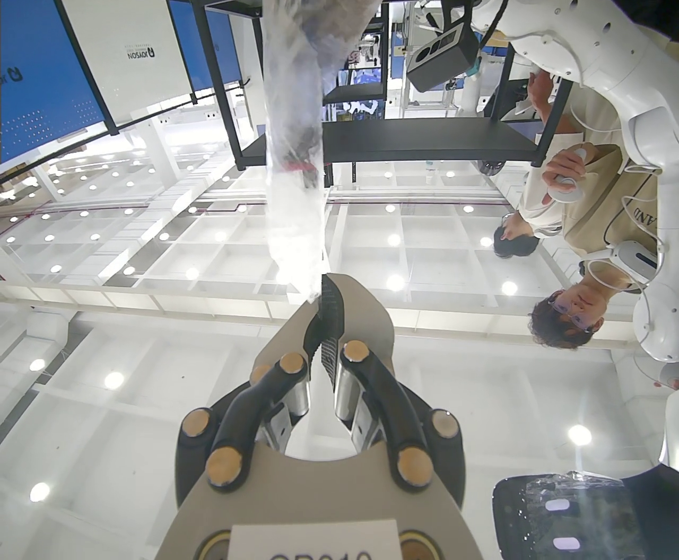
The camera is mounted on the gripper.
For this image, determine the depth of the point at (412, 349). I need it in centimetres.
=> around 382.3 cm
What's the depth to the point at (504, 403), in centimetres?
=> around 326.5 cm
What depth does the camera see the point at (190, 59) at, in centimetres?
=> around 234.0 cm
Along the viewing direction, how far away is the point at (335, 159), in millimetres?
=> around 656 mm
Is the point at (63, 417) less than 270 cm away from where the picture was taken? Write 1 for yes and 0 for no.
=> 0
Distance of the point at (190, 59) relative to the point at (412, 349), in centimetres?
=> around 439.2 cm
